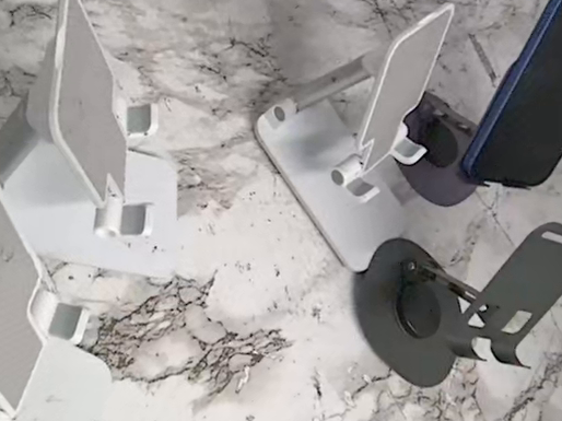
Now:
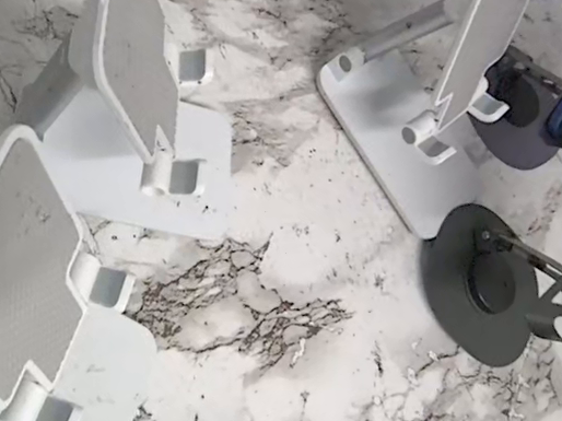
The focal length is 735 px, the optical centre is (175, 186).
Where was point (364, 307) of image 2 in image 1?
[303, 336]
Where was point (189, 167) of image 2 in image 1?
[138, 211]
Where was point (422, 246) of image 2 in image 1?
[354, 278]
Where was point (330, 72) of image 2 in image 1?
[266, 122]
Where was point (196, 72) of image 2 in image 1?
[143, 124]
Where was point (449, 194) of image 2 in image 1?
[377, 229]
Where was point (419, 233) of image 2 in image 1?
[351, 266]
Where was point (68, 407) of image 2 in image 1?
out of view
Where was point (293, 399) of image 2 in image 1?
out of view
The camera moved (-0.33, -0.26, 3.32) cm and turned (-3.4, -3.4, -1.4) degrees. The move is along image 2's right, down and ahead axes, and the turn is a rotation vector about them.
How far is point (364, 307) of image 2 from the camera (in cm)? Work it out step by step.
Match in image 1: (303, 336)
Lens distortion: small, but non-square pixels can throw off triangulation
Estimated depth ≈ 39.0 cm
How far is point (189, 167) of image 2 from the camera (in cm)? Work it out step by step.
Match in image 1: (138, 211)
Lens distortion: small
Corrected for the turn = (138, 211) rotated by (3.4, 3.4, 1.4) degrees = (182, 167)
Shift in x = 182 − 189 = -7 px, too small to triangulate
Estimated depth ≈ 31.3 cm
